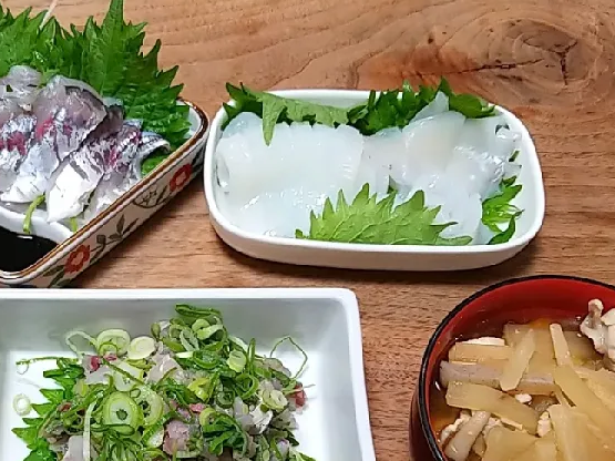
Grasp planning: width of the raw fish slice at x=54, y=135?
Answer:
About 2.2 centimeters.
